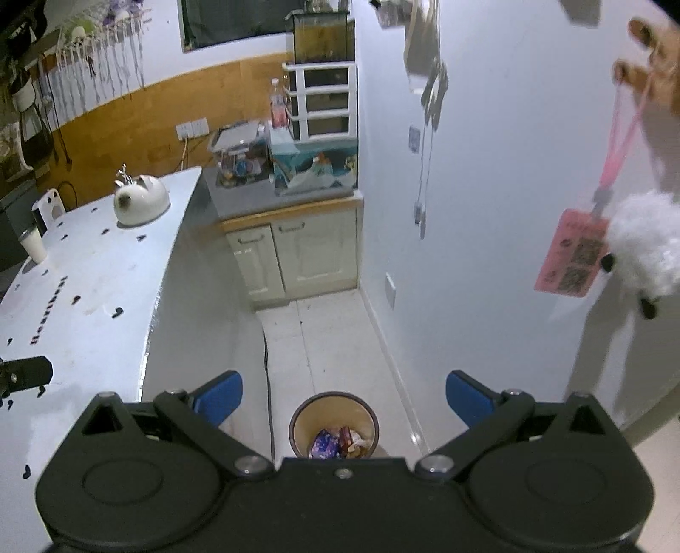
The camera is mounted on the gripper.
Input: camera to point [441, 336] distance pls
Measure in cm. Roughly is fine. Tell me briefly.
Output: The camera sees point [441, 336] at a depth of 73 cm.
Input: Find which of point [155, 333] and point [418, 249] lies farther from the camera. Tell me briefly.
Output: Of point [155, 333] and point [418, 249], the one sitting further away is point [418, 249].
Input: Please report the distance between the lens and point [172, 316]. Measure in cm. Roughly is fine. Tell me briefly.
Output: From the lens, point [172, 316] is about 53 cm away.
